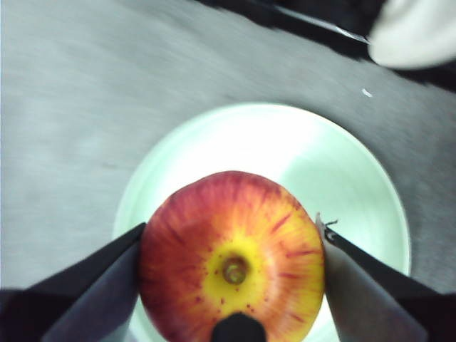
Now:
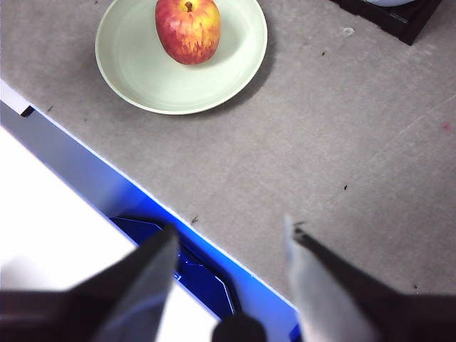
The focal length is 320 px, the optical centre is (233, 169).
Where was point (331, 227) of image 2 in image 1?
out of view
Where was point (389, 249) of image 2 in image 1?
out of view
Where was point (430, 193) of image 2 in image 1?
out of view
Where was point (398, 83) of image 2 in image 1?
out of view
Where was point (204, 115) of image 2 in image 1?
out of view
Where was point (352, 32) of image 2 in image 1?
out of view
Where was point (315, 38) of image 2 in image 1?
out of view
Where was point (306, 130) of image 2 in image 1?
out of view
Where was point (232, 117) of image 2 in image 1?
out of view
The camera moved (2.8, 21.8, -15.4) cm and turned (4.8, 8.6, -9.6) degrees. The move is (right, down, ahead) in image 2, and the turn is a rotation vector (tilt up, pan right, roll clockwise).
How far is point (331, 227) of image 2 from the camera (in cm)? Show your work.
In image 1: out of view, so can't triangulate
Depth ≈ 32.9 cm
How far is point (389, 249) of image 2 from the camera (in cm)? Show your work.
In image 1: out of view, so can't triangulate
Depth ≈ 32.1 cm
